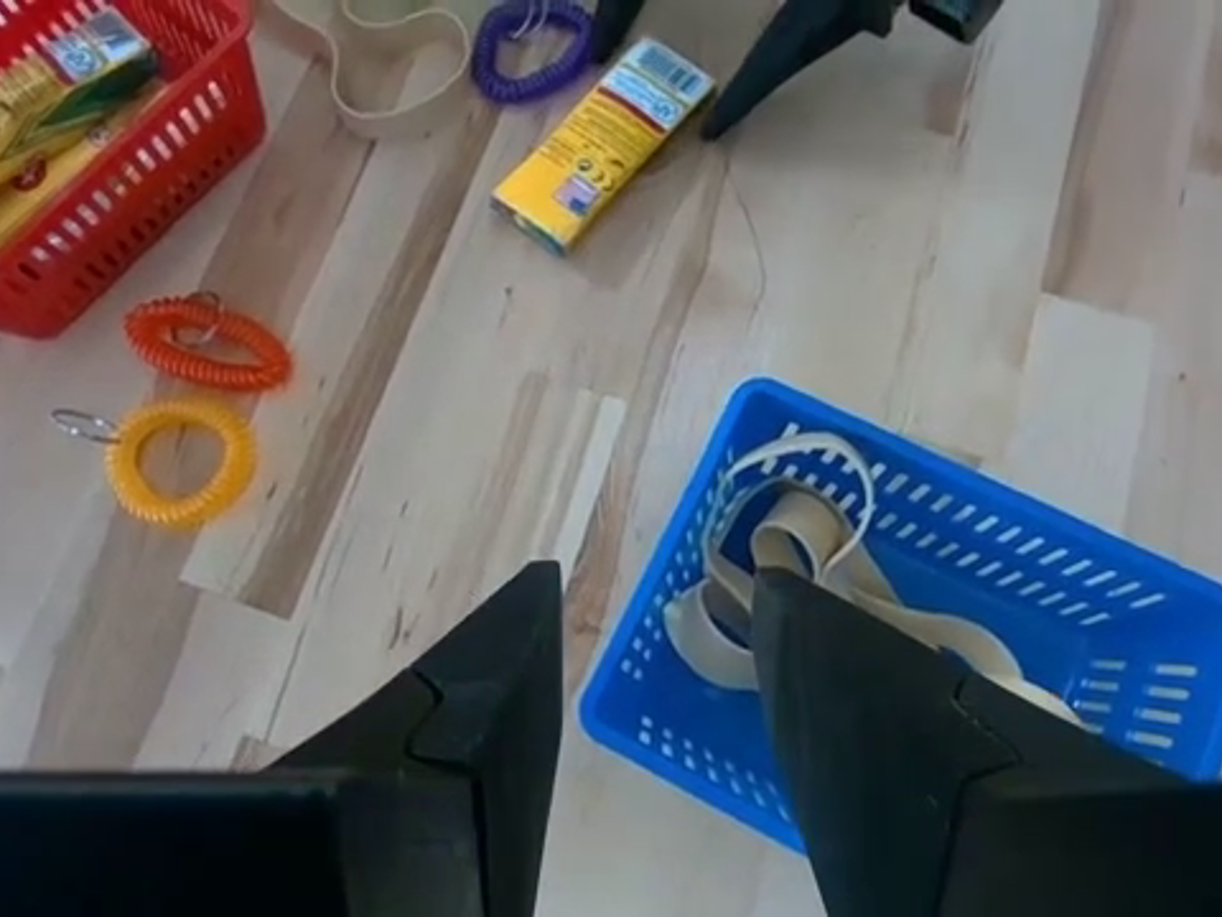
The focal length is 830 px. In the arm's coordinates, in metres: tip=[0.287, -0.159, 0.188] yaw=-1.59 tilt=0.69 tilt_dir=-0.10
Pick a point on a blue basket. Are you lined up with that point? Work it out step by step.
Blue basket: pixel (1134, 635)
Where the gripper would land if lowered straight down: (586, 684)
Error right in the image ≈ 0.168 m
Error up in the image ≈ 0.016 m
Image right, in the arm's axes = (cos(yaw), sin(yaw)) = (cos(-1.59), sin(-1.59)) = (-0.019, -1.000)
Image up, in the arm's axes = (-sin(yaw), cos(yaw)) = (1.000, -0.019)
Move = error right × image right + error up × image up = 0.168 × (-0.019, -1.000) + 0.016 × (1.000, -0.019) = (0.013, -0.168) m
New position = tip + move = (0.287, -0.159) + (0.013, -0.168) = (0.300, -0.327) m
Distance to move = √(0.013² + (-0.168)²) = 0.169 m
Lined up (within 0.02 m)? 0.169 ≥ 0.02, so no
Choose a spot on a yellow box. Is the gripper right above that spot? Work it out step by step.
Yellow box: pixel (625, 118)
Where the gripper would land if lowered straight down: (586, 684)
Error right in the image ≈ 0.017 m
Error up in the image ≈ 0.213 m
Image right, in the arm's axes = (cos(yaw), sin(yaw)) = (cos(-1.59), sin(-1.59)) = (-0.019, -1.000)
Image up, in the arm's axes = (-sin(yaw), cos(yaw)) = (1.000, -0.019)
Move = error right × image right + error up × image up = 0.017 × (-0.019, -1.000) + 0.213 × (1.000, -0.019) = (0.213, -0.021) m
New position = tip + move = (0.287, -0.159) + (0.213, -0.021) = (0.500, -0.180) m
Distance to move = √(0.213² + (-0.021)²) = 0.214 m
Lined up (within 0.02 m)? 0.214 ≥ 0.02, so no
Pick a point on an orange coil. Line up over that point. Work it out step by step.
Orange coil: pixel (154, 327)
Where the gripper would land if lowered straight down: (586, 684)
Error right in the image ≈ -0.161 m
Error up in the image ≈ 0.134 m
Image right, in the arm's axes = (cos(yaw), sin(yaw)) = (cos(-1.59), sin(-1.59)) = (-0.019, -1.000)
Image up, in the arm's axes = (-sin(yaw), cos(yaw)) = (1.000, -0.019)
Move = error right × image right + error up × image up = -0.161 × (-0.019, -1.000) + 0.134 × (1.000, -0.019) = (0.137, 0.158) m
New position = tip + move = (0.287, -0.159) + (0.137, 0.158) = (0.424, -0.001) m
Distance to move = √(0.137² + 0.158²) = 0.209 m
Lined up before the move (within 0.02 m)? 0.209 ≥ 0.02, so no
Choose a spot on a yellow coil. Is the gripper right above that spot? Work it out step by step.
Yellow coil: pixel (189, 510)
Where the gripper would land if lowered straight down: (586, 684)
Error right in the image ≈ -0.138 m
Error up in the image ≈ 0.064 m
Image right, in the arm's axes = (cos(yaw), sin(yaw)) = (cos(-1.59), sin(-1.59)) = (-0.019, -1.000)
Image up, in the arm's axes = (-sin(yaw), cos(yaw)) = (1.000, -0.019)
Move = error right × image right + error up × image up = -0.138 × (-0.019, -1.000) + 0.064 × (1.000, -0.019) = (0.067, 0.137) m
New position = tip + move = (0.287, -0.159) + (0.067, 0.137) = (0.354, -0.022) m
Distance to move = √(0.067² + 0.137²) = 0.153 m
Lined up (within 0.02 m)? 0.153 ≥ 0.02, so no
